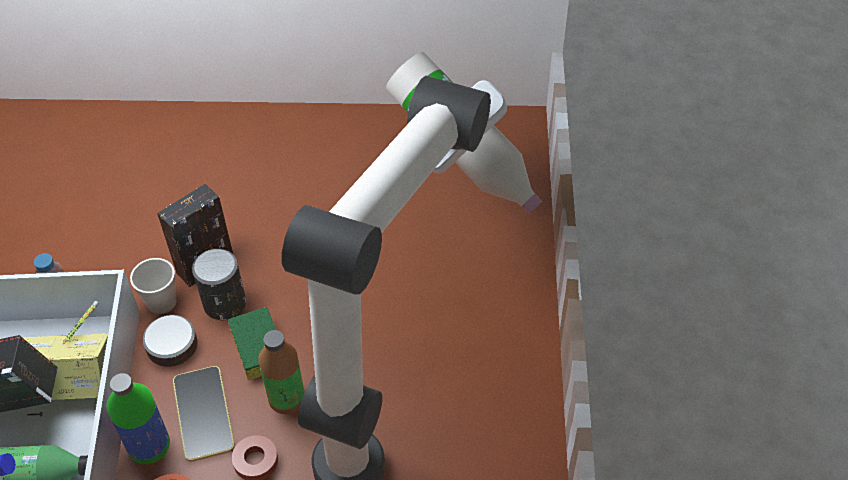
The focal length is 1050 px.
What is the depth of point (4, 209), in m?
1.96
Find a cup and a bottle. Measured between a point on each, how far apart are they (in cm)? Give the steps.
Cup: pixel (153, 281), depth ≈ 181.4 cm
Bottle: pixel (281, 373), depth ≈ 158.6 cm
Difference across the image ≈ 28.3 cm
Depth difference = 181.4 − 158.6 = 22.8 cm
Distance = √(difference across the image² + depth difference²) = √(28.3² + 22.8²) = 36.3 cm
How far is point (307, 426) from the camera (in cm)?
146.2
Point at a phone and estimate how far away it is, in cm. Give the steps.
Pixel: (203, 413)
Opposite edges: (179, 418), (227, 408)
Span in pixels = √((227 − 179)² + (418 − 408)²) = 49 px
Real span ≈ 7.6 cm
Depth = focal length × real span ÷ span in pixels = 1050 × 7.6 ÷ 49 = 162.9 cm
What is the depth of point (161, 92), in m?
2.12
